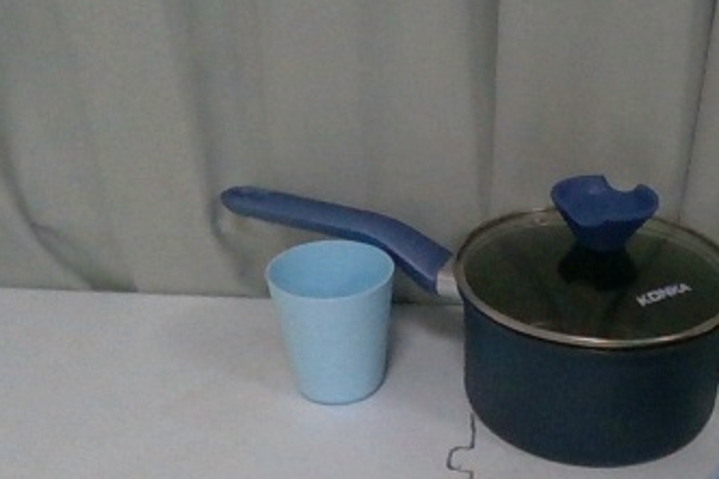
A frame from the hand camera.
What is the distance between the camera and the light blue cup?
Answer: around 20.6 inches
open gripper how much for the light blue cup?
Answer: around 2.5 inches
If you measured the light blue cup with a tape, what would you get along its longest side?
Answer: around 4.1 inches
